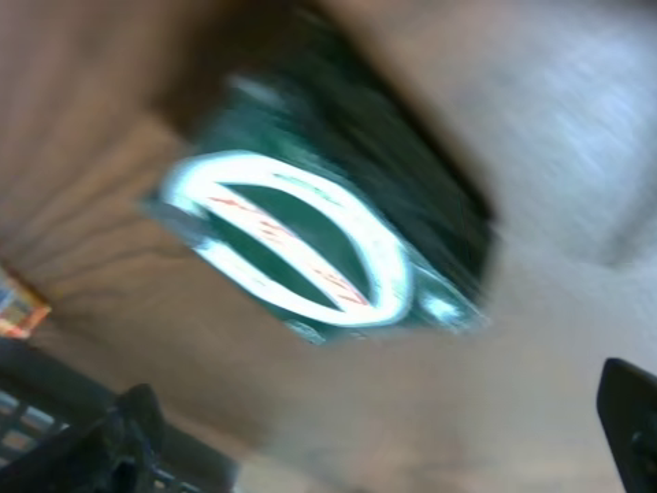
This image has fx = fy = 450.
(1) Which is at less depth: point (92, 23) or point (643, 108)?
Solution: Point (643, 108).
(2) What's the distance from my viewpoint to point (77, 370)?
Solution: 48.7 cm.
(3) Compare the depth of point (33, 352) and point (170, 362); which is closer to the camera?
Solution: Point (170, 362).
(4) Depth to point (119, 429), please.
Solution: 8.5 cm.
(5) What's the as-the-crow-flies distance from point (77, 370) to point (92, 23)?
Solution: 47.2 cm.
